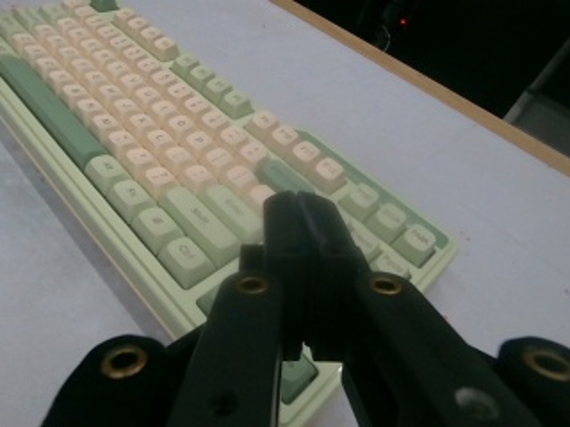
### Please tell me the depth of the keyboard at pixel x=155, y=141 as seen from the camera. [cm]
~22.5 cm.

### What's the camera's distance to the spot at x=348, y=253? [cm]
~8.3 cm.

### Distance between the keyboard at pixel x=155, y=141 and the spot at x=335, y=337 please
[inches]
~7.1 in.

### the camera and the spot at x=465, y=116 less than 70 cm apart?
Yes.

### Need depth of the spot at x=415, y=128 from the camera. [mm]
~380 mm.

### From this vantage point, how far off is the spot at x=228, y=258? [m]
~0.186 m.

